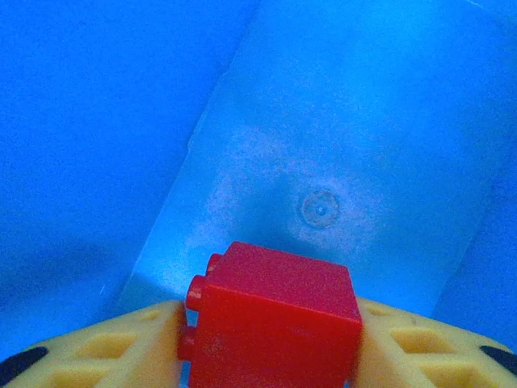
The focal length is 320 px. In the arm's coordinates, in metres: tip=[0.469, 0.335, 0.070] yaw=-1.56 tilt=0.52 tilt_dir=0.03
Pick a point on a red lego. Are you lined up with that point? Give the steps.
Red lego: pixel (273, 311)
Where the gripper would land: (263, 313)
Gap right in the image: about 0.003 m
Gap up in the image: about 0.007 m
Image right, in the arm's axes = (cos(yaw), sin(yaw)) = (cos(-1.56), sin(-1.56)) = (0.011, -1.000)
Image up, in the arm's axes = (-sin(yaw), cos(yaw)) = (1.000, 0.011)
Move = gap right * image right + gap up * image up = 0.003 * (0.011, -1.000) + 0.007 * (1.000, 0.011) = (0.007, -0.003) m
Goal = tip + move = (0.469, 0.335) + (0.007, -0.003) = (0.476, 0.332) m
Distance to move = sqrt(0.007^2 + (-0.003)^2) = 0.008 m
Lined up (within 0.02 m)? 0.008 < 0.02, so yes
